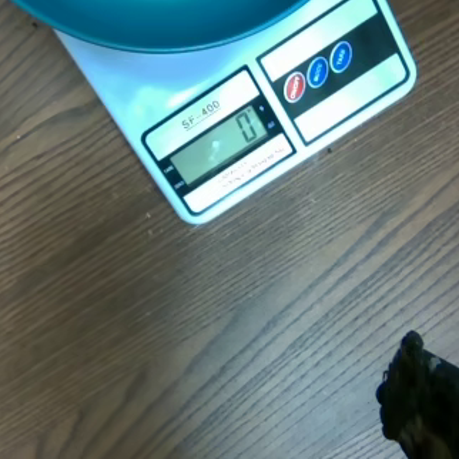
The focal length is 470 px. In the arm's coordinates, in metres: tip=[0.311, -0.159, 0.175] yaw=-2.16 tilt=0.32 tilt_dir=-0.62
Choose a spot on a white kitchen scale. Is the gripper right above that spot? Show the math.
White kitchen scale: pixel (228, 110)
Going straight down, the gripper lands at: (170, 216)
Offset right in the picture ≈ 0.031 m
Offset up in the picture ≈ 0.062 m
Picture right, in the arm's axes = (cos(yaw), sin(yaw)) = (cos(-2.16), sin(-2.16)) = (-0.556, -0.831)
Picture up, in the arm's axes = (-sin(yaw), cos(yaw)) = (0.831, -0.556)
Move = offset right × picture right + offset up × picture up = 0.031 × (-0.556, -0.831) + 0.062 × (0.831, -0.556) = (0.034, -0.060) m
Goal = tip + move = (0.311, -0.159) + (0.034, -0.060) = (0.345, -0.219) m
Distance to move = √(0.034² + (-0.060)²) = 0.069 m
Lined up (within 0.02 m)? 0.069 ≥ 0.02, so no
